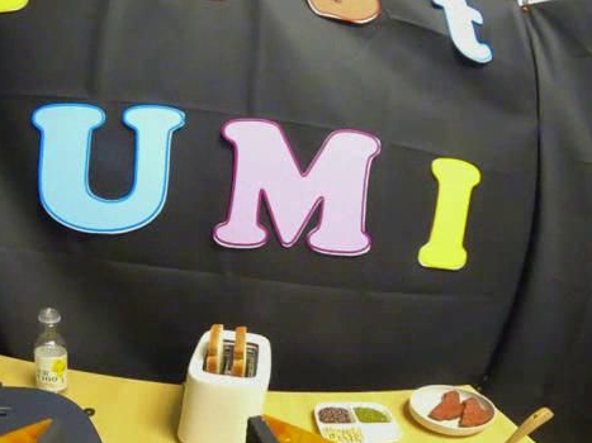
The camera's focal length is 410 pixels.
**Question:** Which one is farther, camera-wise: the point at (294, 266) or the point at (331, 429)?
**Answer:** The point at (294, 266)

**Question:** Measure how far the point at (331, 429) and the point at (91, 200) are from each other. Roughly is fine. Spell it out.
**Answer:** Seventy centimetres

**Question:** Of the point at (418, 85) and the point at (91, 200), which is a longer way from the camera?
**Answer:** The point at (418, 85)

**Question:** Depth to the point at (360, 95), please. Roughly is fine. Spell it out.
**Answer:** Ninety centimetres

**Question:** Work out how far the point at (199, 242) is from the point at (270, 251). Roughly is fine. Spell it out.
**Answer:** Fifteen centimetres

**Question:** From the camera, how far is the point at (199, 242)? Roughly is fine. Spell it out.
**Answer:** Eighty-two centimetres

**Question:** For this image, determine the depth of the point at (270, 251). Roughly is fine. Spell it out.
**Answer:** Eighty-six centimetres

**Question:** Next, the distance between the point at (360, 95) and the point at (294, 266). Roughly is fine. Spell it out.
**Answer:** Forty-seven centimetres

